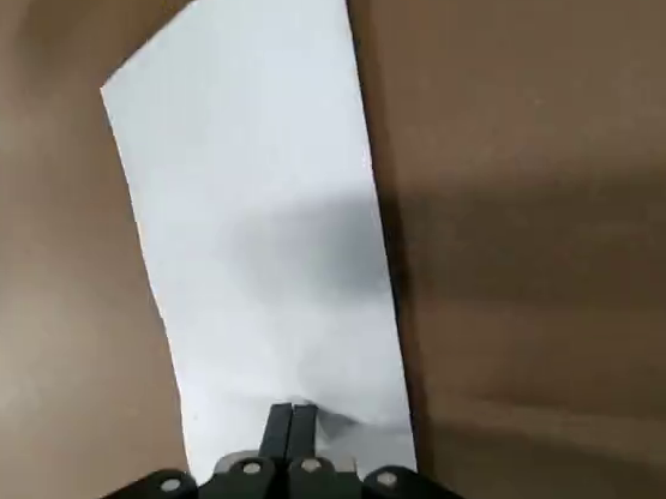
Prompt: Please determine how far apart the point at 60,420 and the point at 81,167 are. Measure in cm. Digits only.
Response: 27.0

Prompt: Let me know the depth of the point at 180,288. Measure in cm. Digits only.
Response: 21.6

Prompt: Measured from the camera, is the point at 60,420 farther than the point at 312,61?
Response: yes

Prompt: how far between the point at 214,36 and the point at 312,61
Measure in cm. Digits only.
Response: 5.2

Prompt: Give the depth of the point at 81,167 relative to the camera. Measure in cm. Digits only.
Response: 27.5

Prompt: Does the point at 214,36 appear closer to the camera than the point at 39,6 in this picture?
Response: yes

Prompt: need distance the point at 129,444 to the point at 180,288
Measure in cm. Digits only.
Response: 15.9

